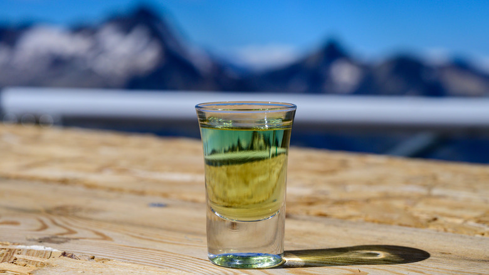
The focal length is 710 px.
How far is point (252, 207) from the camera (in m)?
0.310
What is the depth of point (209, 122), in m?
0.313
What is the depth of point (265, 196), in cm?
31.2
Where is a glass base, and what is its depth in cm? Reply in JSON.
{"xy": [246, 241], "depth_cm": 31.5}
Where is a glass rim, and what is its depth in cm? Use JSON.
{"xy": [249, 103], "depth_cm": 32.2}
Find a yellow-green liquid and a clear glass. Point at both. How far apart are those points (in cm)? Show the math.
Yellow-green liquid: pixel (246, 171), depth ≈ 30.8 cm
Clear glass: pixel (246, 181), depth ≈ 30.8 cm
Gap in the image plane ≈ 0.4 cm
Depth gap = 30.8 - 30.8 = 0.0 cm
Distance = √(gap in the image plane² + depth gap²) = √(0.4² + 0.0²) = 0.4 cm
